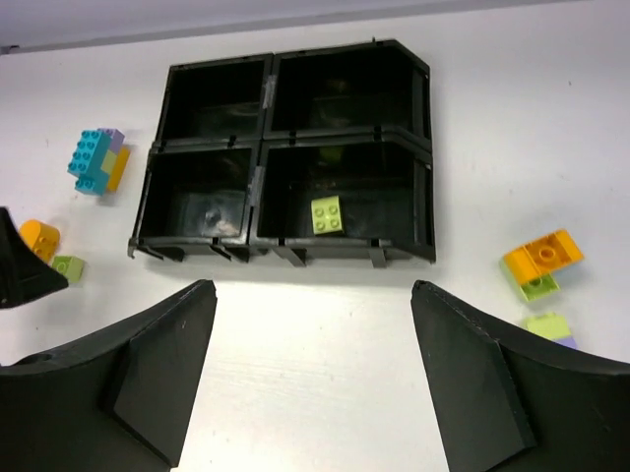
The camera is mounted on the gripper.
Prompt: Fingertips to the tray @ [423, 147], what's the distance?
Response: 311mm.

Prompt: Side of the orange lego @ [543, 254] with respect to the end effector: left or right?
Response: Right.

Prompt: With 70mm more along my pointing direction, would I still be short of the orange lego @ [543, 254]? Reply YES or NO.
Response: YES.

